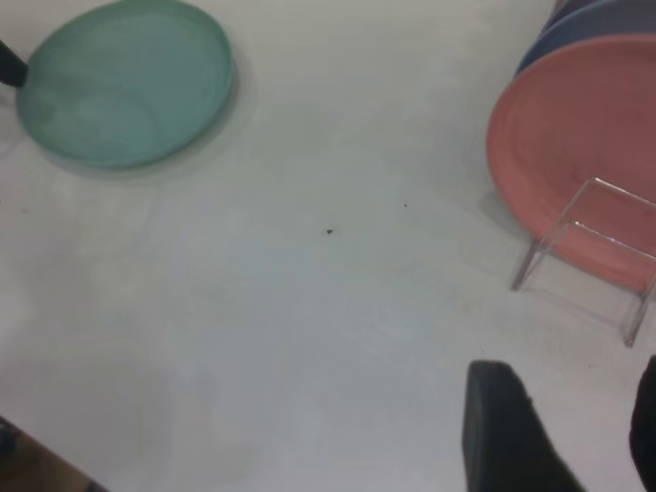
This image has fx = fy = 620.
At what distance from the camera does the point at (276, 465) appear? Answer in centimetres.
42.3 cm.
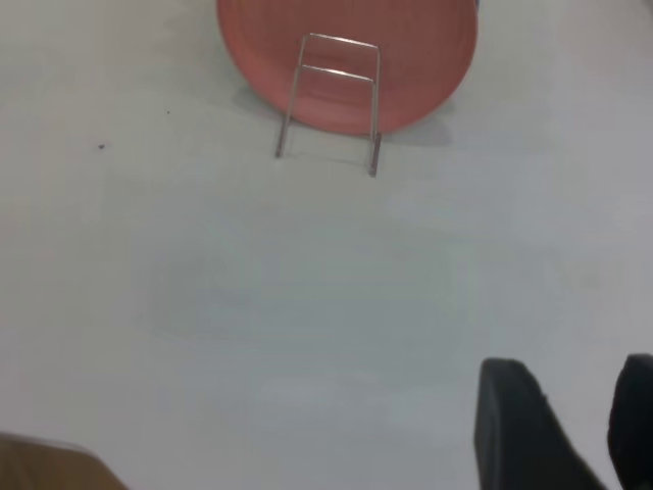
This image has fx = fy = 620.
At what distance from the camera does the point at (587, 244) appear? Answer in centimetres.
51.7 cm.
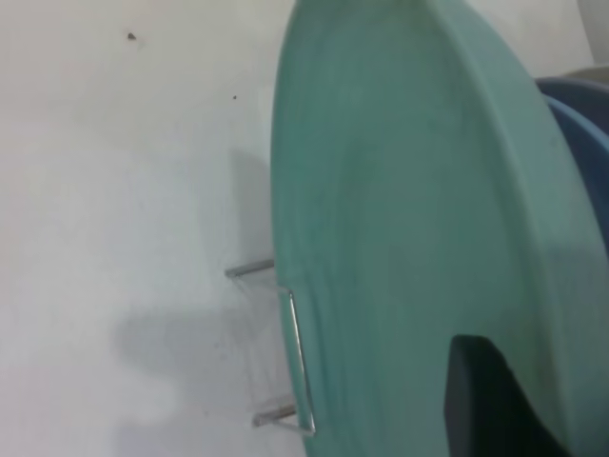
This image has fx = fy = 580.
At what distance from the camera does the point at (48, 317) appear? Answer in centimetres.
31.4 cm.
